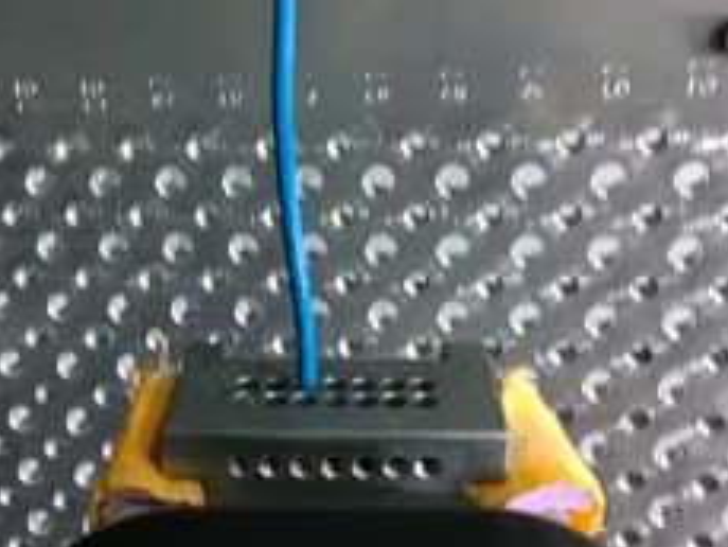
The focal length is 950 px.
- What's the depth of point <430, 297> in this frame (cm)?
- From the lens, point <430, 297> is about 27.0 cm away.
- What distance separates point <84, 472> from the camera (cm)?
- Point <84, 472> appears at a camera distance of 31.2 cm.
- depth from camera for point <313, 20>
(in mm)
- The z-distance from the camera to point <313, 20> is 248 mm.
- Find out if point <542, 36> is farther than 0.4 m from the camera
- no
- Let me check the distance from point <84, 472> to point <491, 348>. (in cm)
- The estimated distance from point <491, 348> to point <84, 472> is 14.1 cm.
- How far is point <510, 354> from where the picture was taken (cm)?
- Measured from the camera, point <510, 354> is 27.3 cm away.
